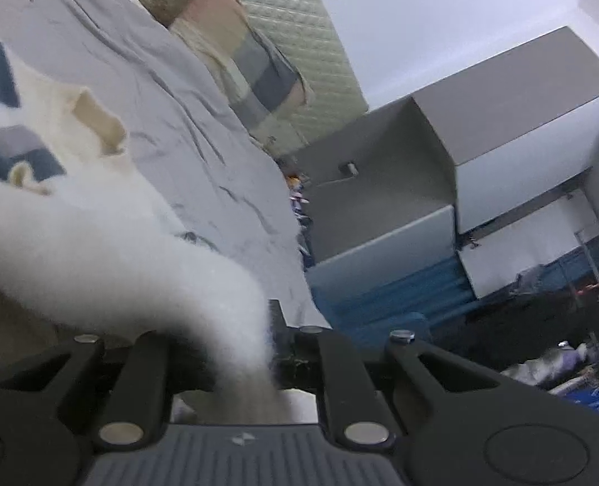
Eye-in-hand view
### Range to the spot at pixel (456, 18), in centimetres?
169.4 centimetres.

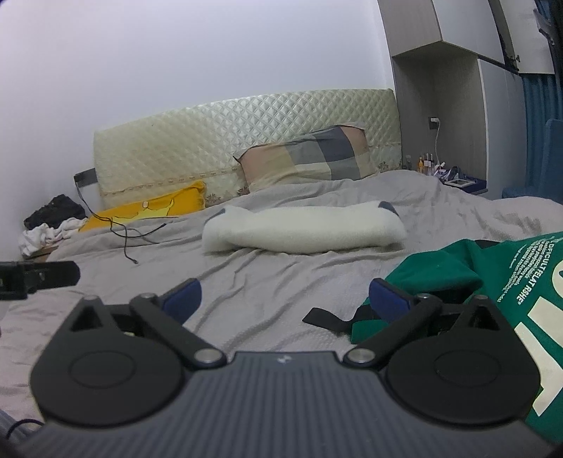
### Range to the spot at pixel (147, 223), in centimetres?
87.3 centimetres.

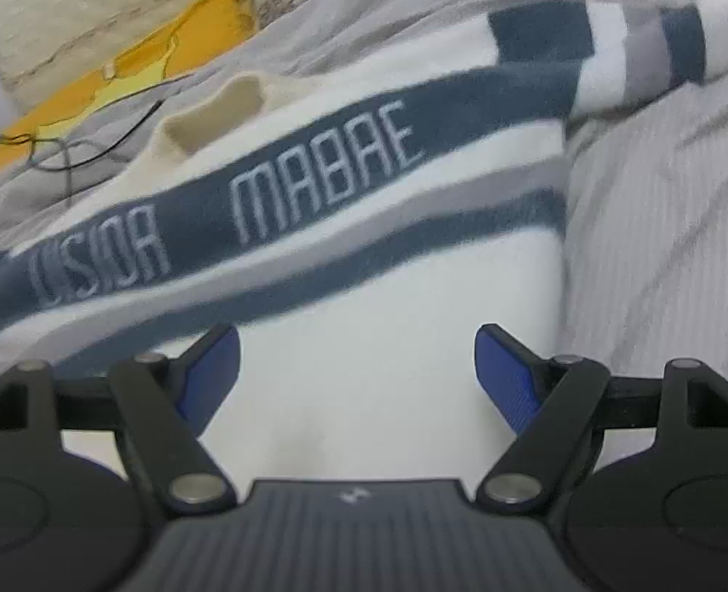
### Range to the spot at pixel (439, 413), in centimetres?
20.8 centimetres.

